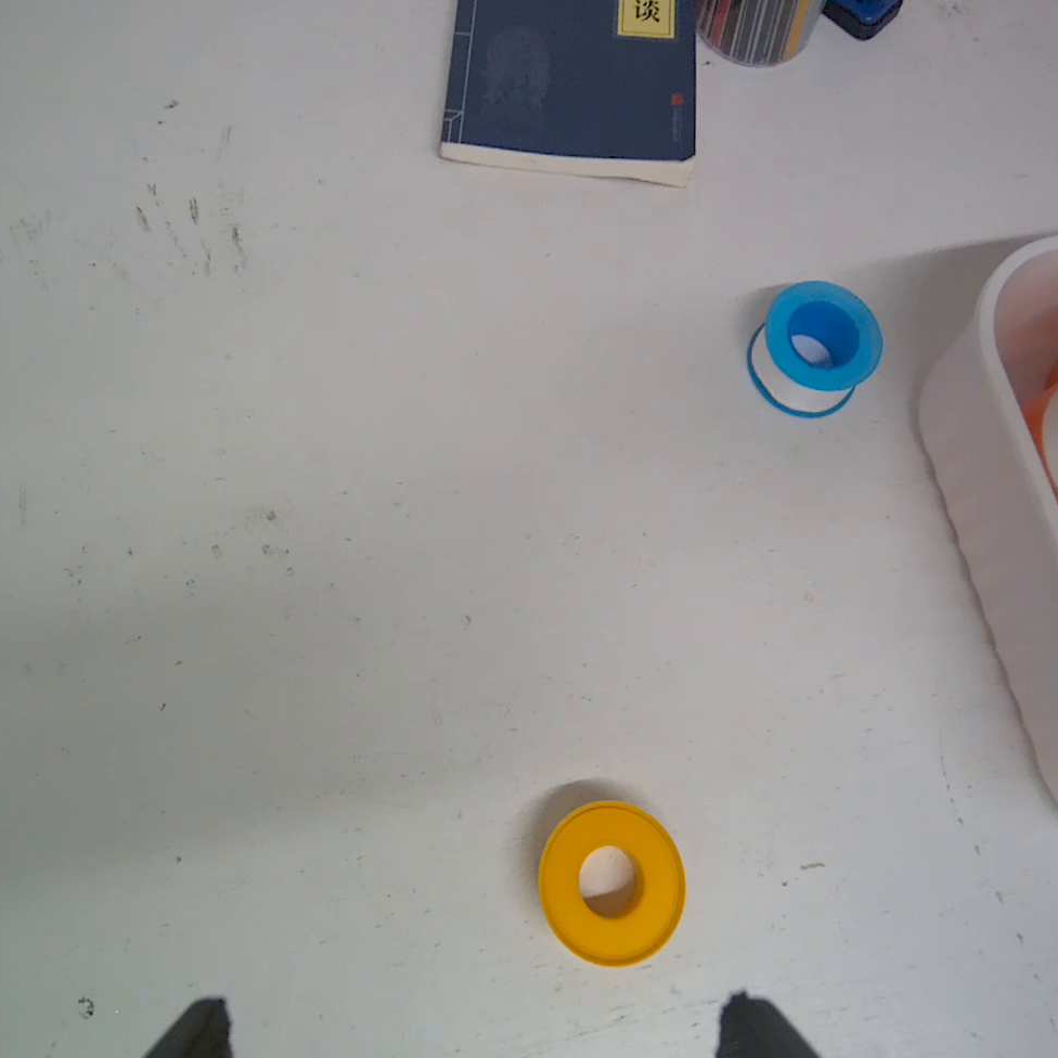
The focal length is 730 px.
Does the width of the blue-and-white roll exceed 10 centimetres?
Nope
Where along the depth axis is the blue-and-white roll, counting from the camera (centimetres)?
35.4 centimetres
